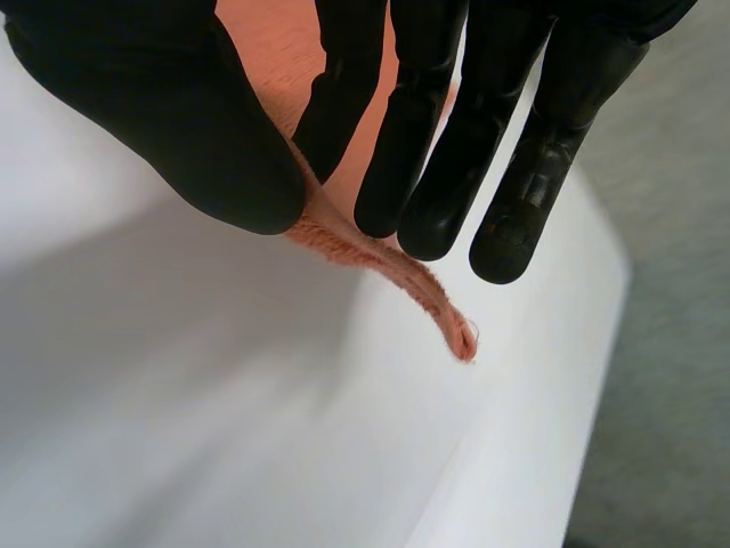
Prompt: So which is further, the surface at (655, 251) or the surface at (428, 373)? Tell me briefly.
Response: The surface at (655, 251) is deeper.

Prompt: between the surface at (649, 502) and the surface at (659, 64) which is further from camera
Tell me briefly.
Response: The surface at (649, 502) lies farther out.

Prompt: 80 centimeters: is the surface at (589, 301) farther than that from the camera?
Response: no

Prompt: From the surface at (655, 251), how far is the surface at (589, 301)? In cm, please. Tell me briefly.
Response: Looks like 22.4 centimeters.

